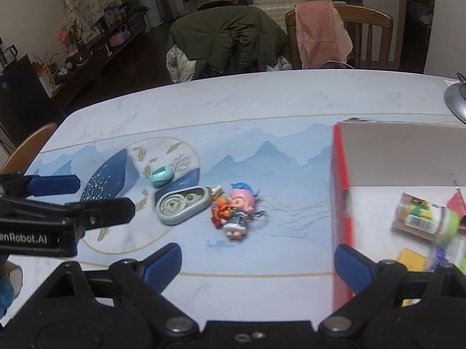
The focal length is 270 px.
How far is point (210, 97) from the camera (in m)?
0.55
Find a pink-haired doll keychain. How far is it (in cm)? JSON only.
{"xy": [242, 196], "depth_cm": 33.4}
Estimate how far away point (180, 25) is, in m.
1.05
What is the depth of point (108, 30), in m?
2.83
